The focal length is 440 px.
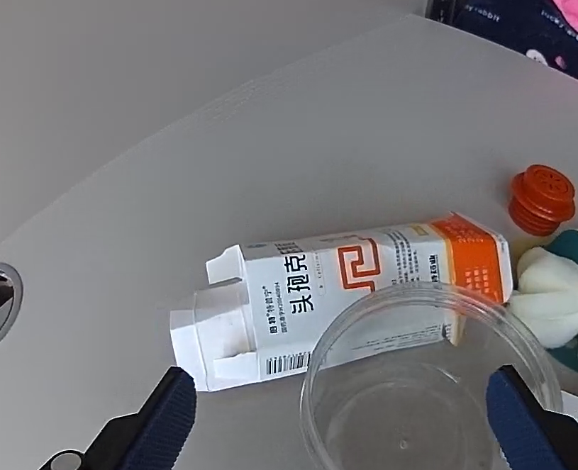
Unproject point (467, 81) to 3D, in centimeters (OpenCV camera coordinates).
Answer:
(17.0, -15.4, 38.4)

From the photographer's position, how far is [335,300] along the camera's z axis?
167mm

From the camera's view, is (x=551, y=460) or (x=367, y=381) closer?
(x=551, y=460)

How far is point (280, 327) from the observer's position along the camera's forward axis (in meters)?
0.16

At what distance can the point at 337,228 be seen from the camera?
0.24 m

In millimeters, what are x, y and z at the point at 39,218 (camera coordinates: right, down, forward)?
(-159, -13, 246)

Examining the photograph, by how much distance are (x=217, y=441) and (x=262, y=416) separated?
0.071ft

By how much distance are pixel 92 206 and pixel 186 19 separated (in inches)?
5.60

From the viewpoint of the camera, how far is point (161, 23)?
0.853 ft

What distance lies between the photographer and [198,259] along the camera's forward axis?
22.5 centimetres

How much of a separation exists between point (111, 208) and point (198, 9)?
0.15 metres

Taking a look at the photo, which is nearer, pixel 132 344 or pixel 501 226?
pixel 132 344

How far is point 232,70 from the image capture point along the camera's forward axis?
33.9 cm

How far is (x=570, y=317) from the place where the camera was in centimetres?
16.2

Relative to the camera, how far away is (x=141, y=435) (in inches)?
3.24

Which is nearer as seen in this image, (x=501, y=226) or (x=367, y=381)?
(x=367, y=381)

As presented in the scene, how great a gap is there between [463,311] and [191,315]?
11.3 cm

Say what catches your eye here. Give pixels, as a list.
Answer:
- clear plastic tub [430,410]
